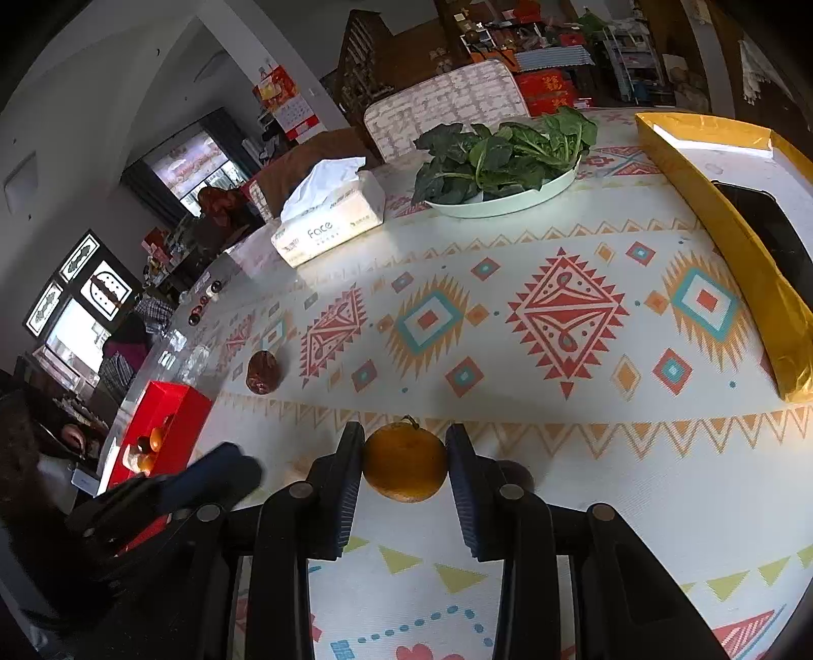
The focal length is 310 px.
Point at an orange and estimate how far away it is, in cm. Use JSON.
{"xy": [405, 465], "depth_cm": 10.5}
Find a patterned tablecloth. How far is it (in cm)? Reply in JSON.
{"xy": [559, 457], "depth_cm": 11.6}
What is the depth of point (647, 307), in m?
0.13
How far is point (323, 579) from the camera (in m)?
0.13
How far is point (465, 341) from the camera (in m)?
0.18
